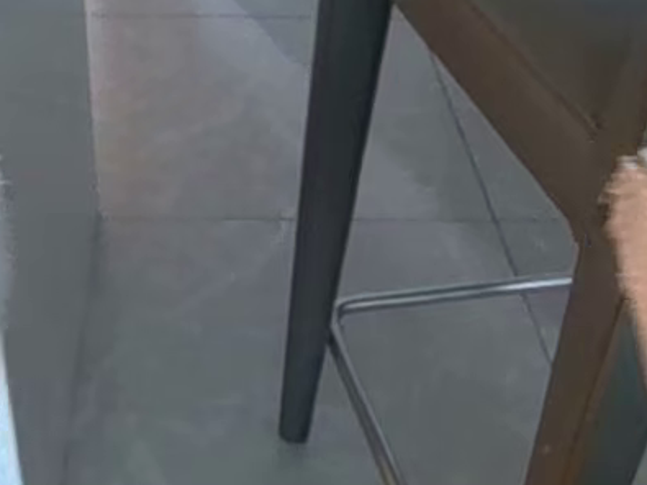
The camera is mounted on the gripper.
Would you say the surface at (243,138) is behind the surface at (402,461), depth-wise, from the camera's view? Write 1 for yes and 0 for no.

1

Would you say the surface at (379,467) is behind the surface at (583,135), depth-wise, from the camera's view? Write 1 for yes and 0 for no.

1

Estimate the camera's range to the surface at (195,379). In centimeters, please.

It's roughly 108.1 cm from the lens.

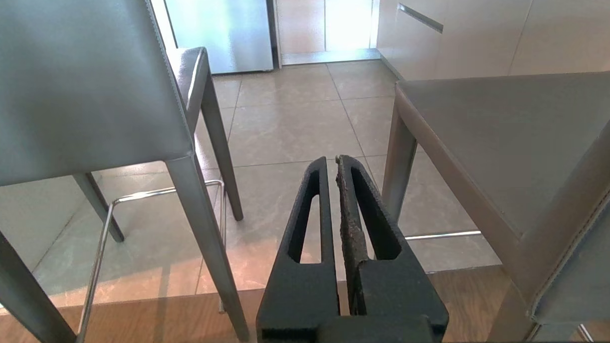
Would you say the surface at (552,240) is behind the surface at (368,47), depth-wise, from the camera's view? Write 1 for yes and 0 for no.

0

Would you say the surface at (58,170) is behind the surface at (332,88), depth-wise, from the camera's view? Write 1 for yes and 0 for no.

0

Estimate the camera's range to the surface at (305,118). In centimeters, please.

It's roughly 163.2 cm from the lens.

